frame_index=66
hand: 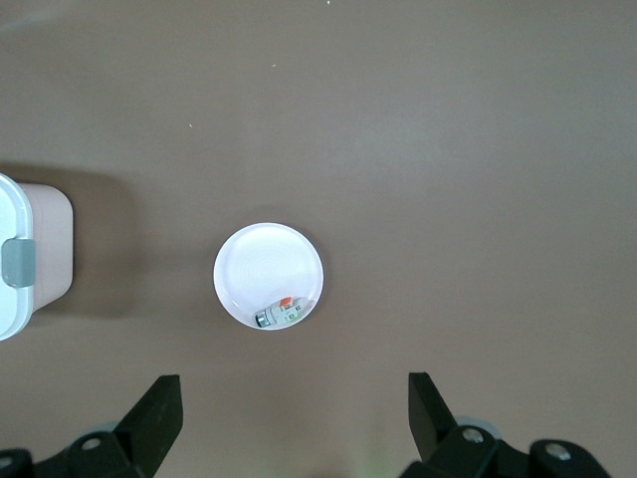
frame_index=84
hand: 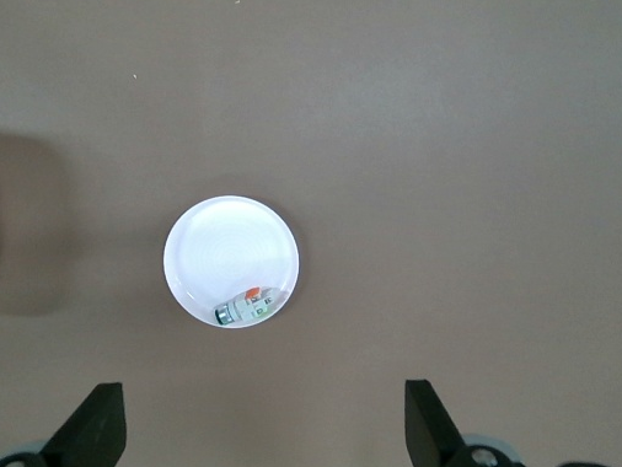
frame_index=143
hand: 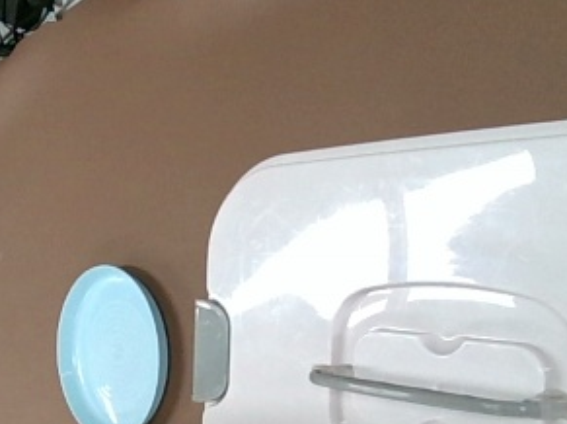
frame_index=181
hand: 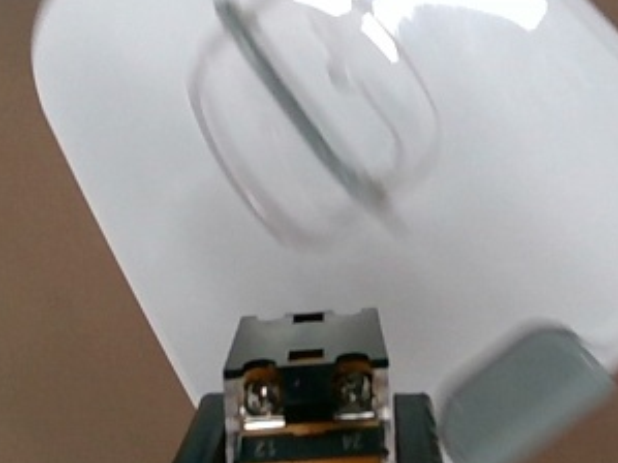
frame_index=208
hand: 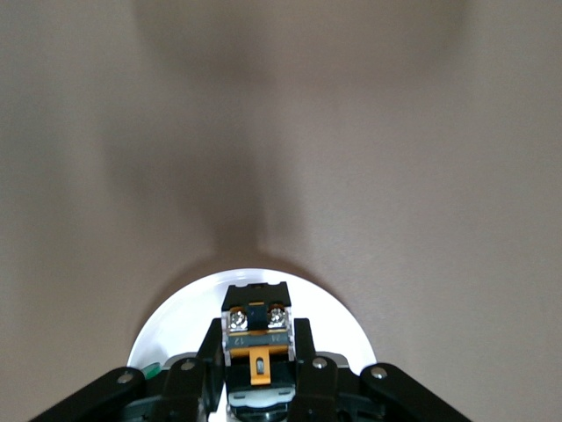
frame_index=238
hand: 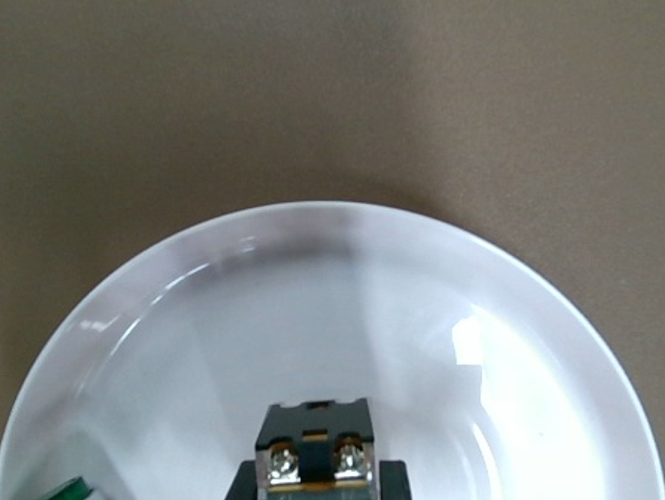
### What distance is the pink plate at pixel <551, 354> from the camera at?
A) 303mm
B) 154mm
B

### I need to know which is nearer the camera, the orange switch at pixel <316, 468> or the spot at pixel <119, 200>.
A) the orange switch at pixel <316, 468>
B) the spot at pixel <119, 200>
A

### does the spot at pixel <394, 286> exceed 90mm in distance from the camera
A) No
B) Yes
B

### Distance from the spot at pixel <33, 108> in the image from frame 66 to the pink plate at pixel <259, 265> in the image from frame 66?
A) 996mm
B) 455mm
B

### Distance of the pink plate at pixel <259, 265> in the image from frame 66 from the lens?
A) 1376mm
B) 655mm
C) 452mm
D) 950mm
B

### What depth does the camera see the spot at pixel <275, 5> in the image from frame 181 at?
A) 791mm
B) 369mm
B

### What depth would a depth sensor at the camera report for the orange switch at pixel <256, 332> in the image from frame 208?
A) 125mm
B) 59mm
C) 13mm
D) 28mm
A

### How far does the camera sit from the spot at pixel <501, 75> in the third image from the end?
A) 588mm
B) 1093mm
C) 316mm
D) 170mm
C

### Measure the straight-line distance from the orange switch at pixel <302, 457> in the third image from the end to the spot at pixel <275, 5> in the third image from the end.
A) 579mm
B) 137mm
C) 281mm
C

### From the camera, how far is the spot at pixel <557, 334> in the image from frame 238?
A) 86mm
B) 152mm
B

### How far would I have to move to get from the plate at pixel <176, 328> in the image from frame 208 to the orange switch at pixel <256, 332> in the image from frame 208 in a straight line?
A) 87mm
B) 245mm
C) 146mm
C

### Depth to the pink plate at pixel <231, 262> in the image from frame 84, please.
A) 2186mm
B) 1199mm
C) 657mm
C

